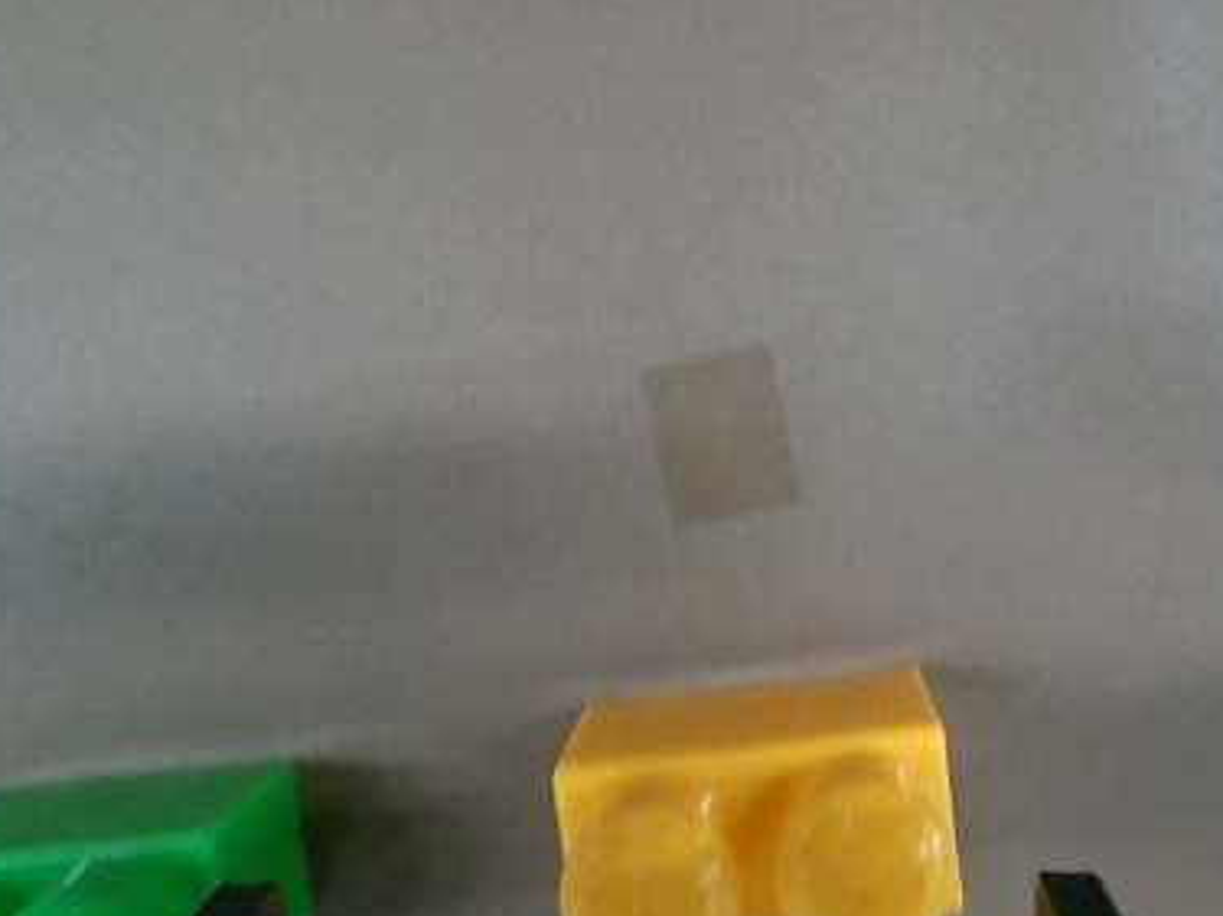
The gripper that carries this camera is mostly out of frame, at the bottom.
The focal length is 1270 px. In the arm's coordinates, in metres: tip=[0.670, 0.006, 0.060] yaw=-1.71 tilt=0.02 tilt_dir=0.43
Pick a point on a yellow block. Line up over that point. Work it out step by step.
Yellow block: at (754, 829)
Going straight down, the gripper lands at: (678, 844)
Error right in the image ≈ 0.011 m
Error up in the image ≈ -0.002 m
Image right, in the arm's axes = (cos(yaw), sin(yaw)) = (cos(-1.71), sin(-1.71)) = (-0.139, -0.990)
Image up, in the arm's axes = (-sin(yaw), cos(yaw)) = (0.990, -0.139)
Move = error right × image right + error up × image up = 0.011 × (-0.139, -0.990) + (-0.002) × (0.990, -0.139) = (-0.004, -0.011) m
Target = tip + move = (0.670, 0.006) + (-0.004, -0.011) = (0.666, -0.005) m
Distance to move = √((-0.004)² + (-0.011)²) = 0.012 m
Lined up to begin with (within 0.02 m)? 0.012 < 0.02, so yes
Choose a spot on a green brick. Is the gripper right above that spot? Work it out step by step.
Green brick: at (37, 911)
Going straight down, the gripper lands at: (678, 844)
Error right in the image ≈ -0.095 m
Error up in the image ≈ -0.009 m
Image right, in the arm's axes = (cos(yaw), sin(yaw)) = (cos(-1.71), sin(-1.71)) = (-0.139, -0.990)
Image up, in the arm's axes = (-sin(yaw), cos(yaw)) = (0.990, -0.139)
Move = error right × image right + error up × image up = -0.095 × (-0.139, -0.990) + (-0.009) × (0.990, -0.139) = (0.004, 0.095) m
Target = tip + move = (0.670, 0.006) + (0.004, 0.095) = (0.674, 0.101) m
Distance to move = √(0.004² + 0.095²) = 0.095 m
Lined up (within 0.02 m)? 0.095 ≥ 0.02, so no
